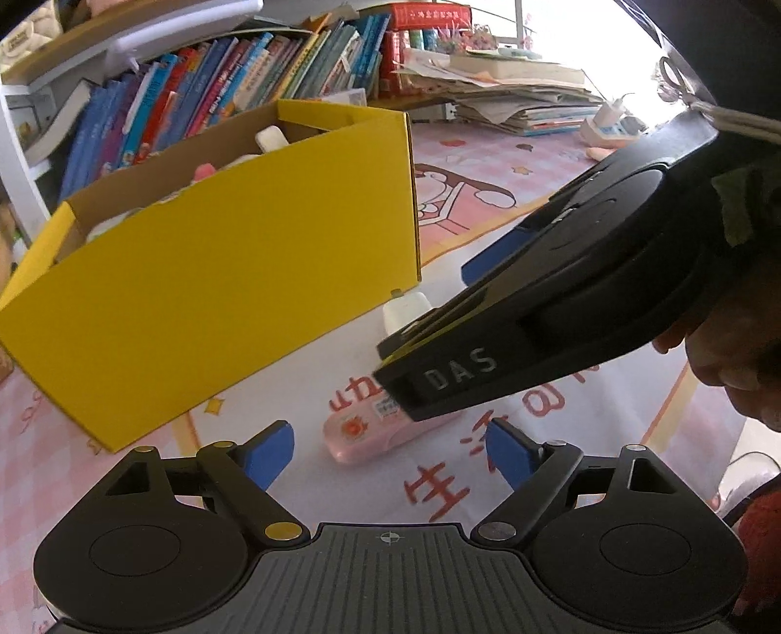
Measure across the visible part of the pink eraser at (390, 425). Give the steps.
Physical size ≈ 2.5 cm
Endpoints: (376, 395), (399, 444)
Apparent size = √((399 - 376)² + (444 - 395)²) = 54 px
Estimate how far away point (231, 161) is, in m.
0.30
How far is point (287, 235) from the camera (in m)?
0.17
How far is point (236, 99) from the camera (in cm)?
44.8
